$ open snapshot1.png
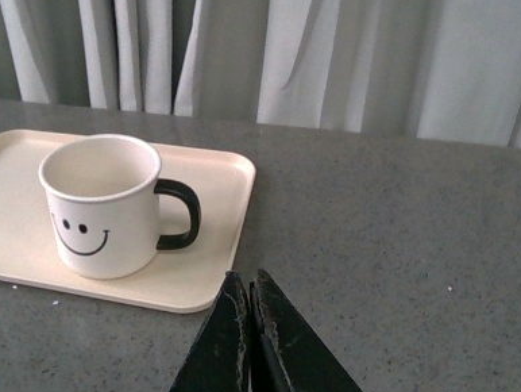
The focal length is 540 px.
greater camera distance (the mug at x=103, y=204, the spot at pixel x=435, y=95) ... spot at pixel x=435, y=95
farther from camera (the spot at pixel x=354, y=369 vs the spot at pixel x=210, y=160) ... spot at pixel x=210, y=160
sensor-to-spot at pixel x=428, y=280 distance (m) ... 0.457
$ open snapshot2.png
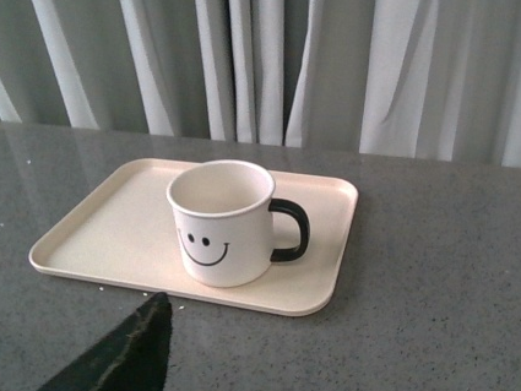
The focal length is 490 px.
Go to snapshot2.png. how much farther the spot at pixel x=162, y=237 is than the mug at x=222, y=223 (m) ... 0.129
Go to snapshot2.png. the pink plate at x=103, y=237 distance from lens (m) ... 0.532
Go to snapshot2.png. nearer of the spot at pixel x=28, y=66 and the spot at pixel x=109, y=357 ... spot at pixel x=109, y=357
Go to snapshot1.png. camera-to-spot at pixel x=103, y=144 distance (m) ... 0.436
